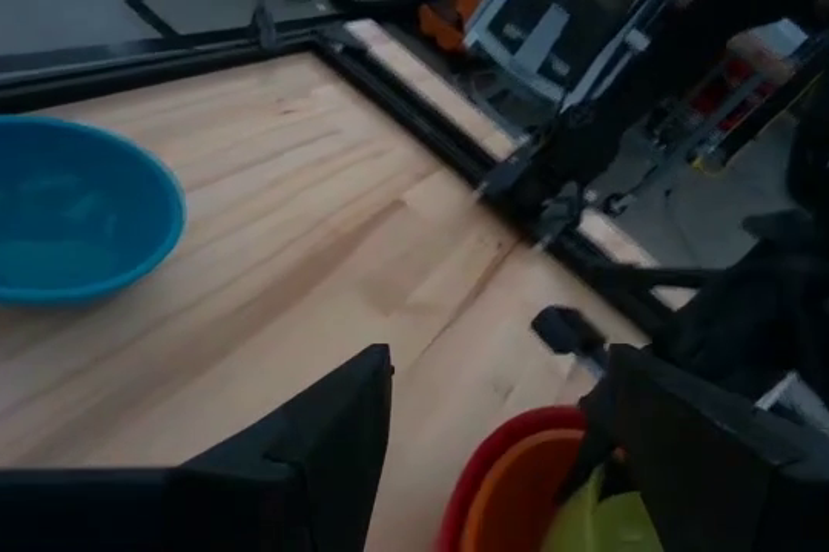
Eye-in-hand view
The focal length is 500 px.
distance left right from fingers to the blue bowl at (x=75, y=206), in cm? left: 29.4 cm
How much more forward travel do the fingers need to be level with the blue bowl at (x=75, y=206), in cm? 26.2 cm
